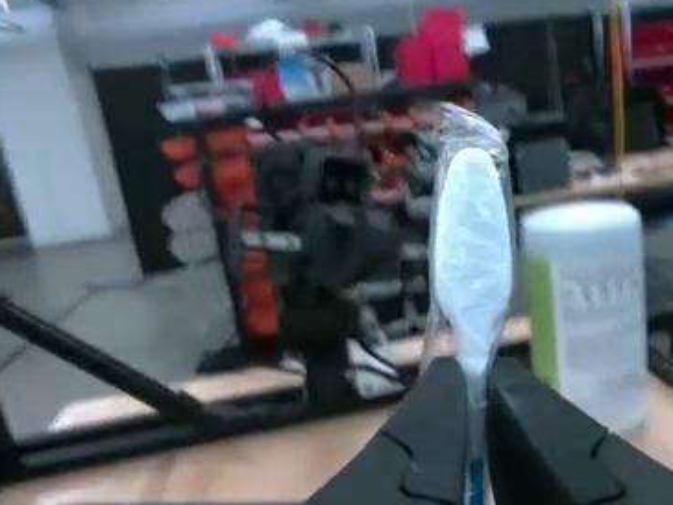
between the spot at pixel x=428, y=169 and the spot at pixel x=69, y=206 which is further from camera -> the spot at pixel x=69, y=206
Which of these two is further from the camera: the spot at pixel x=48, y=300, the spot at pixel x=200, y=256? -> the spot at pixel x=48, y=300
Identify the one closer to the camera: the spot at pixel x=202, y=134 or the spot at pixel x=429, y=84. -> the spot at pixel x=429, y=84
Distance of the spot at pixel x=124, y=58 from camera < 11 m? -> yes
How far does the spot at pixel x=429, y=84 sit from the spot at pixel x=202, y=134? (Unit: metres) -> around 0.99 m
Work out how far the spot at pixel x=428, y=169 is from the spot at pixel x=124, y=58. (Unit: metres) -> around 4.00 m
